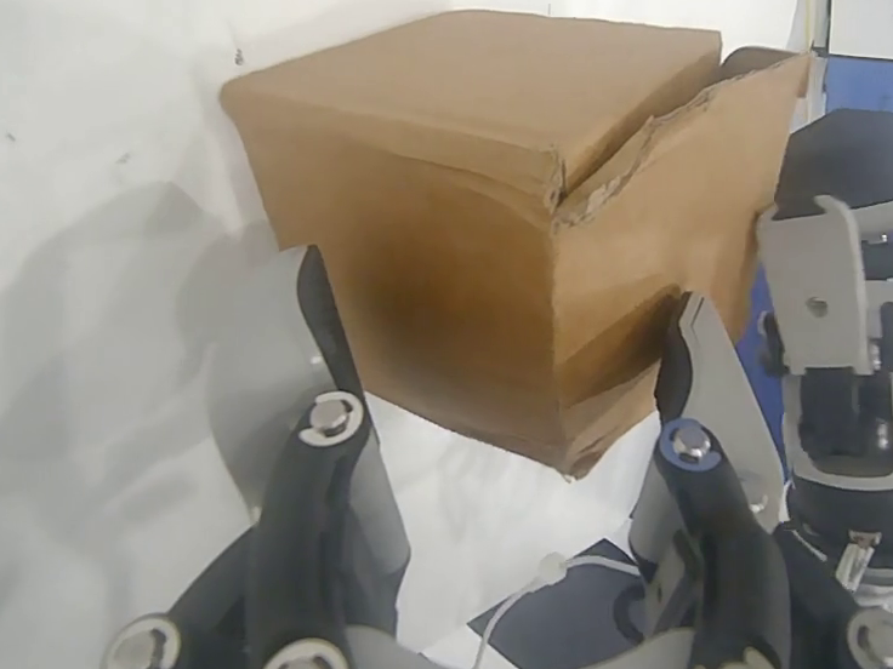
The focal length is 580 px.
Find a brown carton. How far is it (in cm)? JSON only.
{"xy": [510, 194], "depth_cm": 9.1}
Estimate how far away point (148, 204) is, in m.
0.113
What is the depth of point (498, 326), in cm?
10.9
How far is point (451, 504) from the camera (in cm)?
25.6
